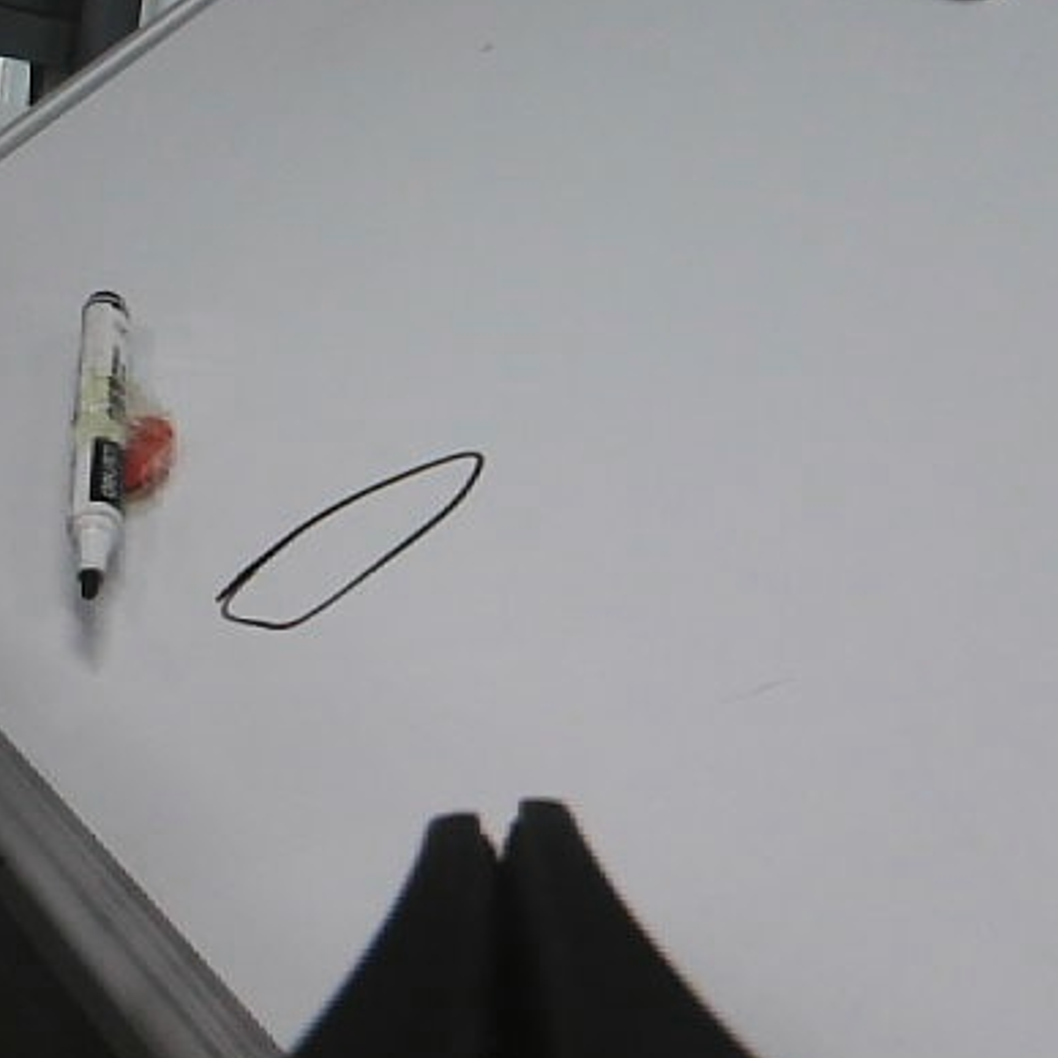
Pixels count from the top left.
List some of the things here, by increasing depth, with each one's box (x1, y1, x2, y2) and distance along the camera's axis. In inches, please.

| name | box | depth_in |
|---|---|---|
| white marker | [68, 292, 128, 600] | 16.0 |
| red round object | [125, 414, 175, 496] | 16.3 |

